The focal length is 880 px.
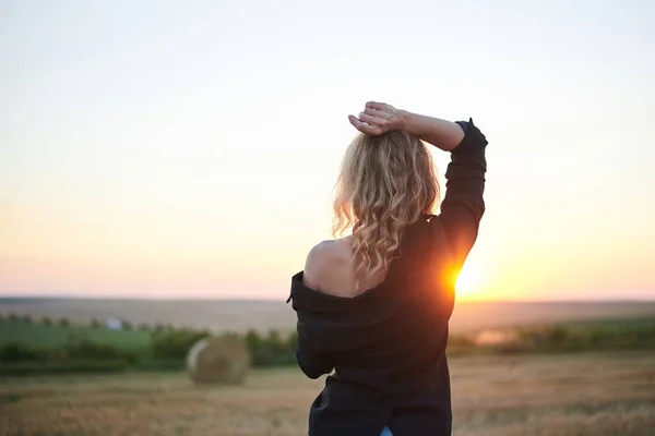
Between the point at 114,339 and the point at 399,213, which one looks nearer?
the point at 399,213

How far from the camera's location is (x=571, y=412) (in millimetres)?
10625

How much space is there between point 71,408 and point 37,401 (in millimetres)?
821

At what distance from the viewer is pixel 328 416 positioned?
244 cm

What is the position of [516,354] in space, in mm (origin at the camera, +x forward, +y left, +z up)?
(17781, -3842, -2779)

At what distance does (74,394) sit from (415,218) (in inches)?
431

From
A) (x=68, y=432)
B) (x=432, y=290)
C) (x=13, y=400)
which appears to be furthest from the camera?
(x=13, y=400)

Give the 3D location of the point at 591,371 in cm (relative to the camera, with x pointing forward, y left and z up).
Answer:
(1538, -462, -269)

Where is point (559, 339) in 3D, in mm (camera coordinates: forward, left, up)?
(18156, -4805, -2521)

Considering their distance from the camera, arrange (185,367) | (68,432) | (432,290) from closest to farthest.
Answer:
1. (432,290)
2. (68,432)
3. (185,367)

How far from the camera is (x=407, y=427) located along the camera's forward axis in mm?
2400

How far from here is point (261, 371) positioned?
1591 cm

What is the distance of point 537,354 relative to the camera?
17.8m

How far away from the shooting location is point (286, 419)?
10484mm

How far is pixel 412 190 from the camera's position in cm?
247

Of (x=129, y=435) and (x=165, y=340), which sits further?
(x=165, y=340)

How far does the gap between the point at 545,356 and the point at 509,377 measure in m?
3.08

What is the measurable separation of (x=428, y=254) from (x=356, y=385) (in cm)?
42

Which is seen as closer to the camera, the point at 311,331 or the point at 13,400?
the point at 311,331

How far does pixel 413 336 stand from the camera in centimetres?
240

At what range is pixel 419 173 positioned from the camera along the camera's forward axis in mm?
2482

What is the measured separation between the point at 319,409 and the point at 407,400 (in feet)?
0.83

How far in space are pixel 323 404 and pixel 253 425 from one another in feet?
25.4
